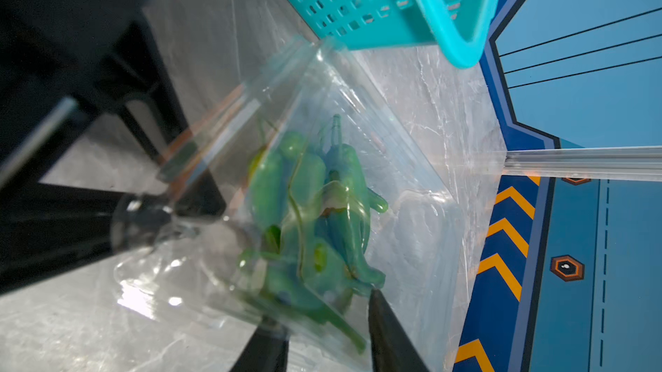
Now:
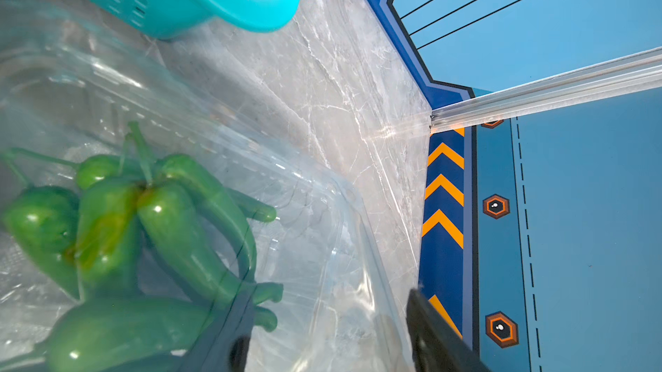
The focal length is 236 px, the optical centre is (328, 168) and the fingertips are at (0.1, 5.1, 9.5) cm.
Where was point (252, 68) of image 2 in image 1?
[379, 82]
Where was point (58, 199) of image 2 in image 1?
[279, 157]
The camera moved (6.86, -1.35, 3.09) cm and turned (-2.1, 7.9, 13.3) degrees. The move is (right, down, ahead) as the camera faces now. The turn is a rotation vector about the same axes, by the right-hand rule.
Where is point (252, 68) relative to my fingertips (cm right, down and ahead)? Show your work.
Same point in image 1: (379, 82)
Lens distortion: small
With the camera's turn undone = (379, 82) rotated by (2.1, -7.9, -13.3) degrees = (325, 68)
Parallax in x = 325 − 252 = 73 px
Pixels from centre = 325 − 328 = -3 px
Depth = (focal length × move right − pixels from centre × move ahead) ÷ parallax = (236 × 6.86 − (-3) × 3.09) ÷ 73 = (1618.96 − (-9.27)) ÷ 73 = 1628.23 ÷ 73 = 22.3 cm
Right of the camera ≈ -7.2 cm
Down from the camera ≈ -8.9 cm
From the fingertips = (right, down, depth) − fingertips = (-7.2, -8.9, 22.3) − (0.1, 5.1, 9.5) = (-7.3, -14.0, 12.8) cm
Between the fingers? no
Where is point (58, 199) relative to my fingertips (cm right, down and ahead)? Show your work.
Same point in image 1: (279, 157)
Lens distortion: small
With the camera's turn undone = (279, 157) rotated by (2.1, -7.9, -13.3) degrees = (242, 164)
Parallax in x = 242 − 58 = 184 px
Pixels from centre = 242 − 328 = -86 px
Depth = (focal length × move right − pixels from centre × move ahead) ÷ parallax = (236 × 6.86 − (-86) × 3.09) ÷ 184 = (1618.96 − (-265.74)) ÷ 184 = 1884.7 ÷ 184 = 10.2 cm
Right of the camera = (x − centre x) × depth ÷ focal length = (58 − 328) × 10.2 ÷ 236 = -11.7 cm
Down from the camera = (y − centre y) × depth ÷ focal length = (199 − 168) × 10.2 ÷ 236 = 1.3 cm
From the fingertips = (right, down, depth) − fingertips = (-11.7, 1.3, 10.2) − (0.1, 5.1, 9.5) = (-11.8, -3.8, 0.7) cm
Between the fingers? no
